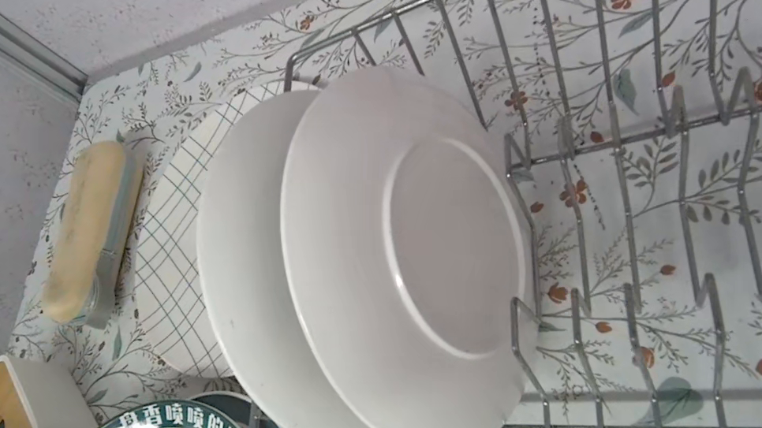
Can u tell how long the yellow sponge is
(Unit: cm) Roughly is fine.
17 centimetres.

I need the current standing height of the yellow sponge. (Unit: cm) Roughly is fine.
5 centimetres.

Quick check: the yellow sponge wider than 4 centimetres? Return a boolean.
True

